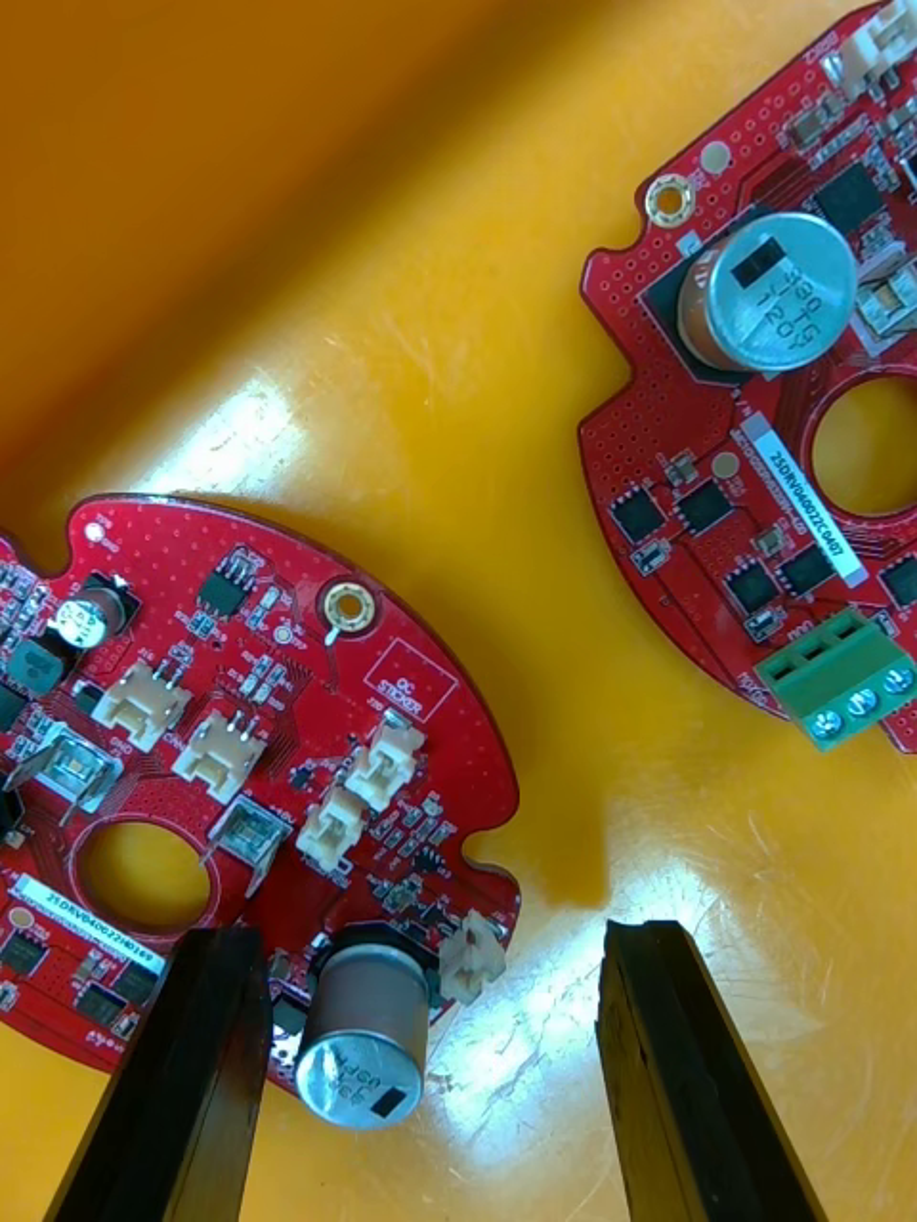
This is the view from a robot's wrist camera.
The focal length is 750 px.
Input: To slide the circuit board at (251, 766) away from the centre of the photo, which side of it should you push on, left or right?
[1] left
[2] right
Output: [2] right
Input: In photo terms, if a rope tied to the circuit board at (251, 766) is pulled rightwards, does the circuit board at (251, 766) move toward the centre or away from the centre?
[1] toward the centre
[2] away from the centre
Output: [1] toward the centre
